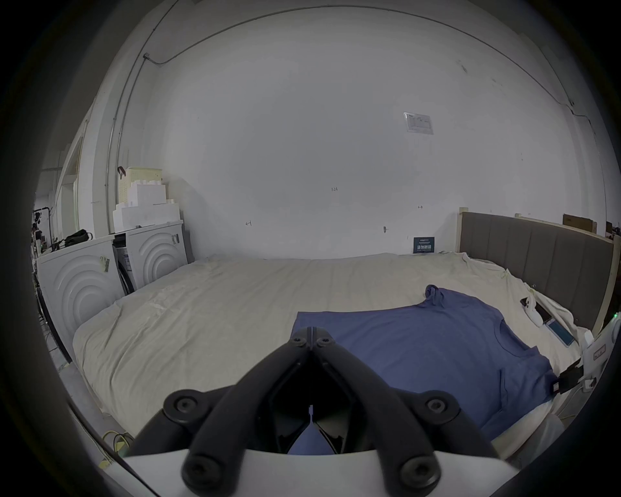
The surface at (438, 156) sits 1005 mm from the camera.
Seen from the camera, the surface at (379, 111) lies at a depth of 995 mm.
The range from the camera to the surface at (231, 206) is 1301 mm.
